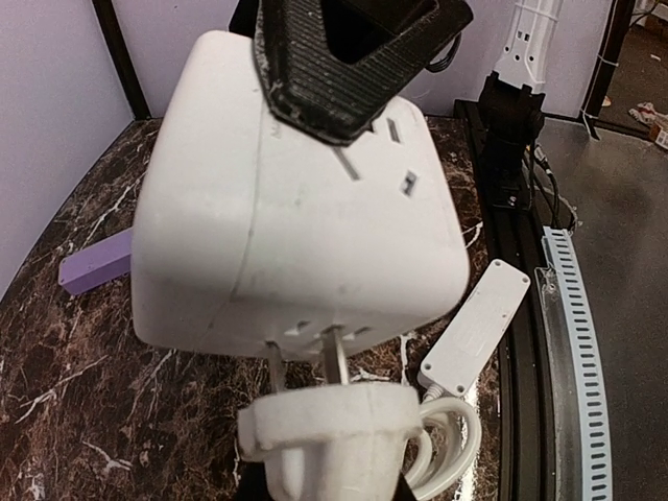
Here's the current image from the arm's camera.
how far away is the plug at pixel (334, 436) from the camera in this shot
4.8 cm
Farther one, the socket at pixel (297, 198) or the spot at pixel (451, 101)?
The spot at pixel (451, 101)
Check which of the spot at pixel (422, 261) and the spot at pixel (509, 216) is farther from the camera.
The spot at pixel (509, 216)
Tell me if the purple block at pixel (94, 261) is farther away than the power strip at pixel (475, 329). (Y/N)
Y
